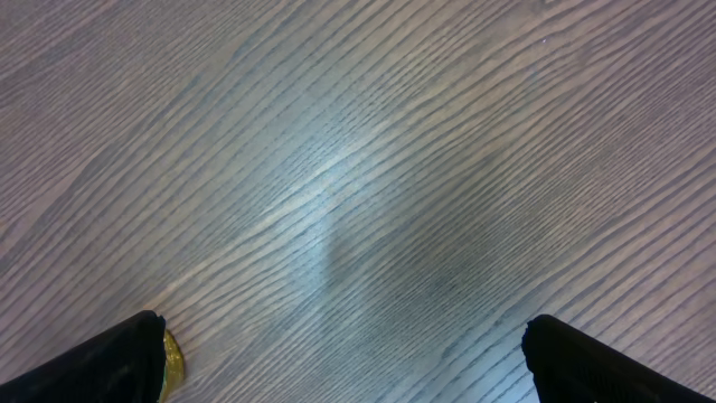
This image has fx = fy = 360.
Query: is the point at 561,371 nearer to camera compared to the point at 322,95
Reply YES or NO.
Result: YES
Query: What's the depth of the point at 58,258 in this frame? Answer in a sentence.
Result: The scene depth at the point at 58,258 is 28.9 cm.
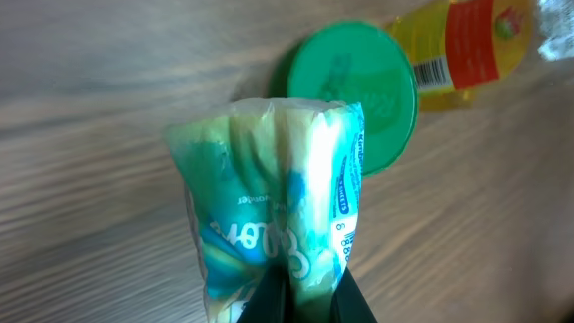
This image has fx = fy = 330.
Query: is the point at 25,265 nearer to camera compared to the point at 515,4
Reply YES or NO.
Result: NO
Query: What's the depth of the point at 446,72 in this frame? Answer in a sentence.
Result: The scene depth at the point at 446,72 is 16.7 cm.
